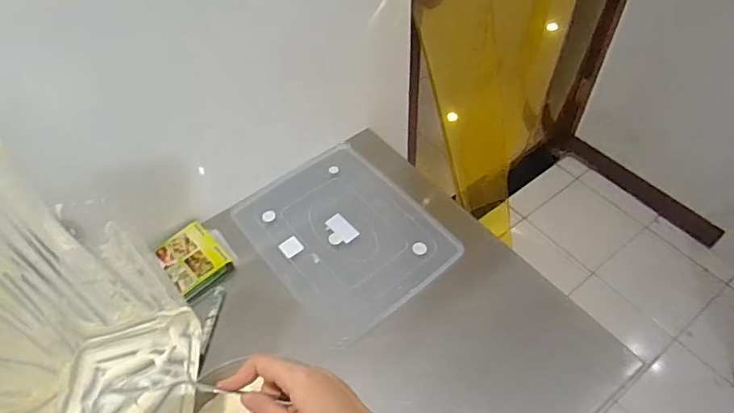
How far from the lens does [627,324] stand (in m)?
1.97

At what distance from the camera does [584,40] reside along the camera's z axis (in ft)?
5.49

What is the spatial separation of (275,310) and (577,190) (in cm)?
162.6

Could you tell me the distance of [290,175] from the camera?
104.6 cm

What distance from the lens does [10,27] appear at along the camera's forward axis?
62.0 centimetres

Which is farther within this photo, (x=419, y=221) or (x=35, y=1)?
(x=419, y=221)

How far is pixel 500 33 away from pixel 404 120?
515mm

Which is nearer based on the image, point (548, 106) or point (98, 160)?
point (98, 160)

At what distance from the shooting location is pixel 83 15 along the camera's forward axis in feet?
2.22

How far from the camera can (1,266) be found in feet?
1.56

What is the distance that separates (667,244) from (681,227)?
0.20m

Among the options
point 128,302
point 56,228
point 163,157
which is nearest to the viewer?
point 56,228

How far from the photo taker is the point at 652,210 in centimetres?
210.8

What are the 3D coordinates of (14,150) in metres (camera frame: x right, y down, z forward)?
(-0.470, -0.075, 0.682)

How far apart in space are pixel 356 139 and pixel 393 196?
0.17 m

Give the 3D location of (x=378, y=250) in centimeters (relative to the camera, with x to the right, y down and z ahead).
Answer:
(2.1, 7.9, 92.2)

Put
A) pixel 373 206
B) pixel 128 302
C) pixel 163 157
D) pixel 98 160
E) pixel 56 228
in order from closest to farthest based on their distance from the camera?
pixel 56 228
pixel 128 302
pixel 98 160
pixel 163 157
pixel 373 206

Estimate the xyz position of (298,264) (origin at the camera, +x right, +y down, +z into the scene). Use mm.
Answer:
(-123, 103, 914)

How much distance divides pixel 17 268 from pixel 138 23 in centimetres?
40.4

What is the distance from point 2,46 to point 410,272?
2.190 feet

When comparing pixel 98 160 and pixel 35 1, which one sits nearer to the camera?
pixel 35 1

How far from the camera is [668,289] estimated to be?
6.337 ft

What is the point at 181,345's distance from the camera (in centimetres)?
55.3
